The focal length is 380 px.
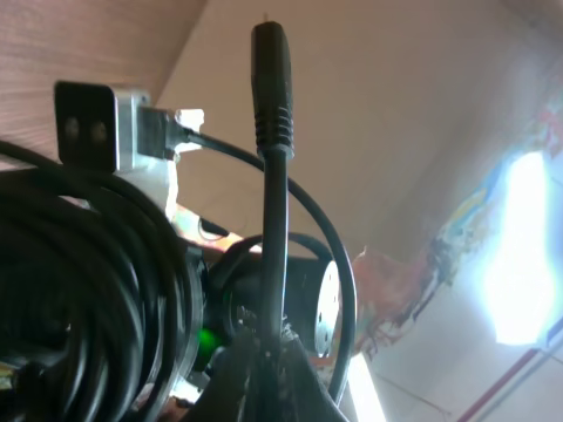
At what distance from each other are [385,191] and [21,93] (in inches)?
31.78

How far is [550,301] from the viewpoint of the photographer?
2.477m

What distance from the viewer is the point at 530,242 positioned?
2340 millimetres

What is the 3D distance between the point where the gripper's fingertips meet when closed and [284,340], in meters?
0.013

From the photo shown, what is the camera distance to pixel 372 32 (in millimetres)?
832

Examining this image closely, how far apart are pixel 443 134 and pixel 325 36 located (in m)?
0.367

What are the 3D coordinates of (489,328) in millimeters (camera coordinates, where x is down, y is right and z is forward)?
(812, 1432, 2640)

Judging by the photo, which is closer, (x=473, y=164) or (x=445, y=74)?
(x=445, y=74)

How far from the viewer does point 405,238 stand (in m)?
1.028

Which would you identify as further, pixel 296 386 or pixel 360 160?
pixel 360 160

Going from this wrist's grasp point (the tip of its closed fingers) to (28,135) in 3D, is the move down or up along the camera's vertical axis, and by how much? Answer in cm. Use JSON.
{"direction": "up", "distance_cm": 11.8}

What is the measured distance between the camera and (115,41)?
49.0cm

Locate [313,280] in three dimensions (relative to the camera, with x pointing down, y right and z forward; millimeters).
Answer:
(39, 18, 211)

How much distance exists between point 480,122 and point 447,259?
180.2 cm

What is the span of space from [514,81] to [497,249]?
1.854m

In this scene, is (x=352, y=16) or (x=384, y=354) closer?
(x=352, y=16)

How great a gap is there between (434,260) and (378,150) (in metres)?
1.843

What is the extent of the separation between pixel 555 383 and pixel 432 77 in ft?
8.505

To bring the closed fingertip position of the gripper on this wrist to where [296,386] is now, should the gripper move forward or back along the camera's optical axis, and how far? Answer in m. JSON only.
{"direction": "back", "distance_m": 0.030}

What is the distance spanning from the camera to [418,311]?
8.835 feet

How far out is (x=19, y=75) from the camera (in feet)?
1.103

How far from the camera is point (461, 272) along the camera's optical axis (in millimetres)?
2546

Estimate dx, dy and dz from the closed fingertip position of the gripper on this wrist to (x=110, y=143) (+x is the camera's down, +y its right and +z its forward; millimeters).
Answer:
(-63, -70, 68)

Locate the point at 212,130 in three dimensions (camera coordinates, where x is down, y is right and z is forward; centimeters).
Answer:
(-19.1, -16.4, 90.4)

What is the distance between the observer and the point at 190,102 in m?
0.881

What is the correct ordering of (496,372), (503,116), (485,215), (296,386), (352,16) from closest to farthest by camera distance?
(296,386)
(352,16)
(503,116)
(485,215)
(496,372)

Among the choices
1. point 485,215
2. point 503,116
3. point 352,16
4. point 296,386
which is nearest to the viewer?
point 296,386
